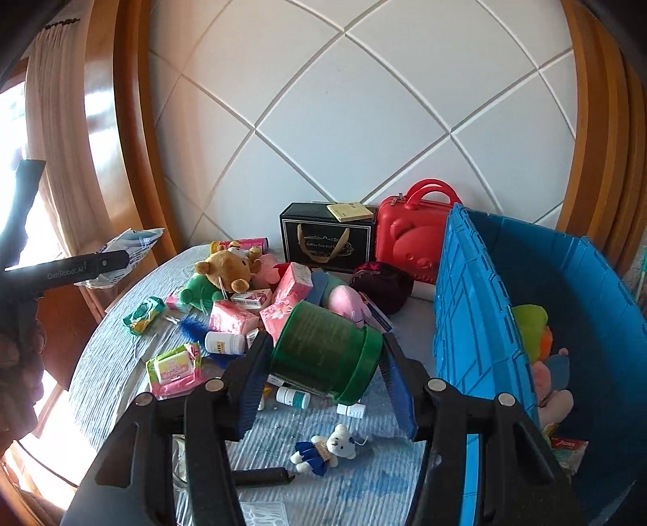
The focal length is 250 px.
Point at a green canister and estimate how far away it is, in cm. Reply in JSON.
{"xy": [322, 353], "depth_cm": 10.3}
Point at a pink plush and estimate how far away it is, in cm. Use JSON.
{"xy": [344, 302], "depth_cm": 51.0}
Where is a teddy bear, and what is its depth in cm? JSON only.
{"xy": [313, 455], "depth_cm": 33.0}
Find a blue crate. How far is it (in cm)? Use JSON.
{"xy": [479, 347], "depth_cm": 22.4}
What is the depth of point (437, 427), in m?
0.05
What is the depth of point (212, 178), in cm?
82.7
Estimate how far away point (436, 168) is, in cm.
63.3
